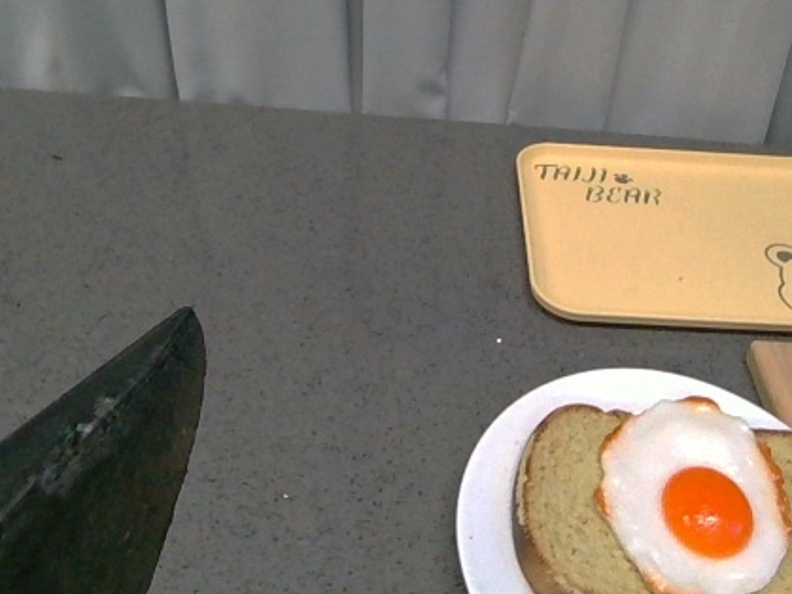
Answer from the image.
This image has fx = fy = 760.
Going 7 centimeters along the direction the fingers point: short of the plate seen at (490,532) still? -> Yes
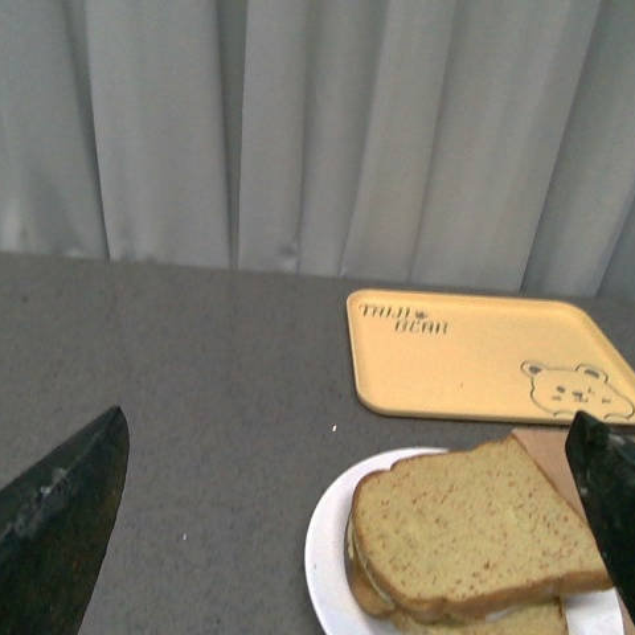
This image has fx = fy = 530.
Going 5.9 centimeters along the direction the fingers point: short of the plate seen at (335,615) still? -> Yes
